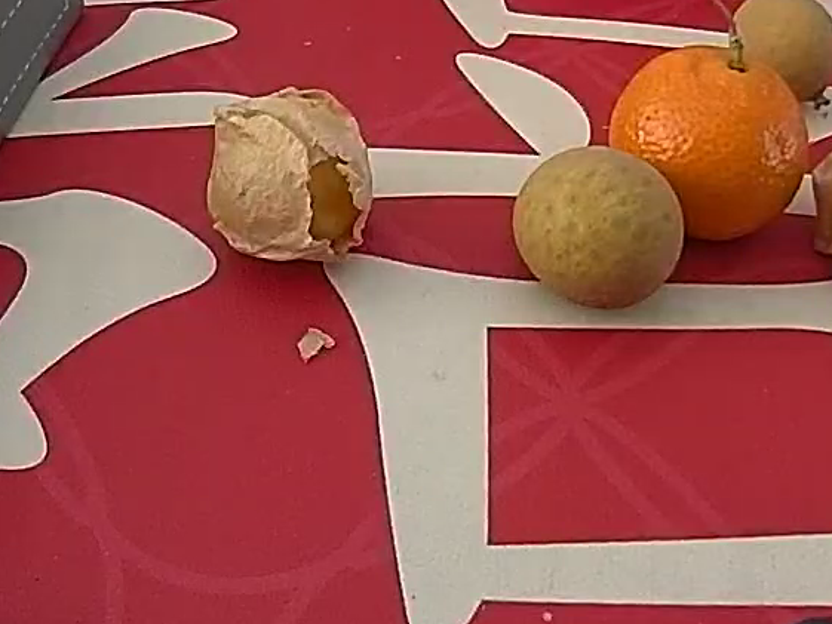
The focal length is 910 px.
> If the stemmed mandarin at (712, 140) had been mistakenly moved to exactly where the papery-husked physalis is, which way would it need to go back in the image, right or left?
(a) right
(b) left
a
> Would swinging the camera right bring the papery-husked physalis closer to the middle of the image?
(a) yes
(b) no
b
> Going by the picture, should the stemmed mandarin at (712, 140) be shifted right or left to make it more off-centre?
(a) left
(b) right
b
